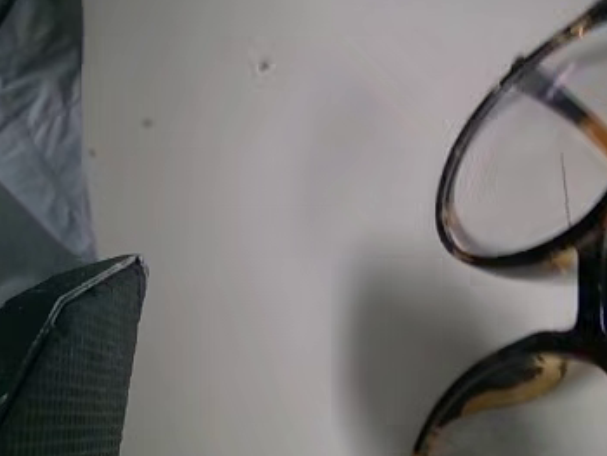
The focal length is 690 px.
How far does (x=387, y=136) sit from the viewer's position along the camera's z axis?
0.153m

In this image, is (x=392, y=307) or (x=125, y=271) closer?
(x=125, y=271)

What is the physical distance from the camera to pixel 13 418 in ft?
0.203

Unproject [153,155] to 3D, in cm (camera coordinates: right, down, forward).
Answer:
(-4.1, -2.0, 18.8)

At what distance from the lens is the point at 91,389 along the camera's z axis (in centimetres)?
7.9

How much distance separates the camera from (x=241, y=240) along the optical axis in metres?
0.157

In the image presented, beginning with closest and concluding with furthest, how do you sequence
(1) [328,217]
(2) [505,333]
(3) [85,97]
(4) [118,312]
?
1. (4) [118,312]
2. (2) [505,333]
3. (1) [328,217]
4. (3) [85,97]

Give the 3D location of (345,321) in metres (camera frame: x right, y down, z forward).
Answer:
(0.008, 0.018, 0.134)

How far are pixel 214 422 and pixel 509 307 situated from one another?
0.200ft

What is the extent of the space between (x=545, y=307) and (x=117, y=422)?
7.3 centimetres

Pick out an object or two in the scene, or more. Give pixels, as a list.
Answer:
- glasses (557, 337)

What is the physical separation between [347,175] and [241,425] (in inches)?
2.29

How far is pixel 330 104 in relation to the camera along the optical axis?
0.166 metres

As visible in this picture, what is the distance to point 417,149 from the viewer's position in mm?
147

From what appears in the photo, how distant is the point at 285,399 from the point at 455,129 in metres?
0.066

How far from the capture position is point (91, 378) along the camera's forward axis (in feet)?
0.258

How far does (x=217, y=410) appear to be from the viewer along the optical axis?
13.6cm
